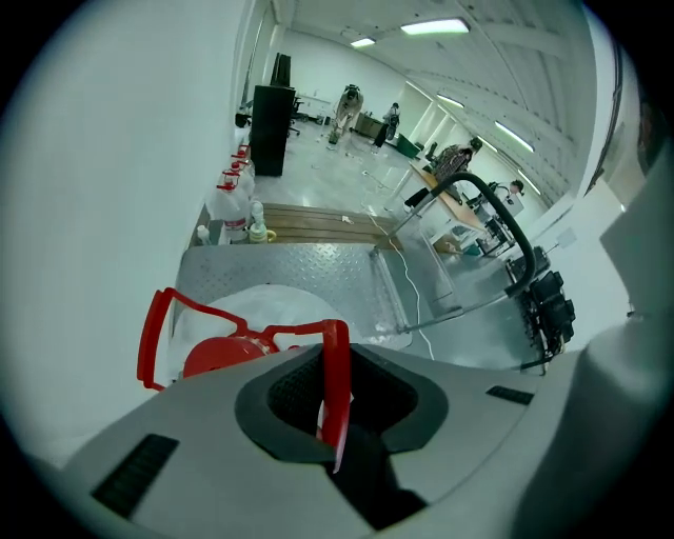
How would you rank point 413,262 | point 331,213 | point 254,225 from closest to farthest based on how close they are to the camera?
point 413,262 < point 254,225 < point 331,213

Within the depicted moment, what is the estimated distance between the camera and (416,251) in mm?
683

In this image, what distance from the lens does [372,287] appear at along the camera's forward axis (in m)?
0.855

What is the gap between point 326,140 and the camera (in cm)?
319.8

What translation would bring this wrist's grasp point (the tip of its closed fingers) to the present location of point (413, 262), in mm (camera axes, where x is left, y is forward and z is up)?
(-360, 593, 83)

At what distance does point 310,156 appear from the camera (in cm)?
243.6

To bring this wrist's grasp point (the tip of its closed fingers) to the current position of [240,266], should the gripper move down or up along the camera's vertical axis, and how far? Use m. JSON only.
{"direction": "up", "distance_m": 0.063}

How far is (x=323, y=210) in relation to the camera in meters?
1.640

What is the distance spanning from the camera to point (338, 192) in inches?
81.73

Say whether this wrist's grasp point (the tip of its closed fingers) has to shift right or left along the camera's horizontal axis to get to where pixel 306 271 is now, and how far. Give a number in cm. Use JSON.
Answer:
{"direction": "left", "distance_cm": 14.3}

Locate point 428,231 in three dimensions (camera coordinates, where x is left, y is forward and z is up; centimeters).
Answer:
(-159.1, 245.9, 65.0)

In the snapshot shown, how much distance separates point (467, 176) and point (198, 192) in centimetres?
131.5

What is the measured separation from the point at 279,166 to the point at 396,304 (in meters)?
1.999

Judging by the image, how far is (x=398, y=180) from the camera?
3.167 meters

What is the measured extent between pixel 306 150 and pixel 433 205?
252.2cm

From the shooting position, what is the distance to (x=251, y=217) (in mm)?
1125

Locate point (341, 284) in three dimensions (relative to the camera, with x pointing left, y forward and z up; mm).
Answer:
(-34, 795, -79)

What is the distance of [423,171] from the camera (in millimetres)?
1792

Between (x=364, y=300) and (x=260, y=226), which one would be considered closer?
(x=364, y=300)

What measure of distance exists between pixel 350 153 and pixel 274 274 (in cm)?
366.1

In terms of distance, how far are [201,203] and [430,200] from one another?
4.036ft

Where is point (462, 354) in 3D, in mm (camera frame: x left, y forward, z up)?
(-1123, 1078, -751)

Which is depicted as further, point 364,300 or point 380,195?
point 380,195

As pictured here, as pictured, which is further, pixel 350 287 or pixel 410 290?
pixel 410 290

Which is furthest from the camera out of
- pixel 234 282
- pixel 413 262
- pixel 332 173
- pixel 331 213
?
pixel 332 173

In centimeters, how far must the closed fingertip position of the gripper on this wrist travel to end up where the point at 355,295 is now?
69.4

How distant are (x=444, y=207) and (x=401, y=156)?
16.507 ft
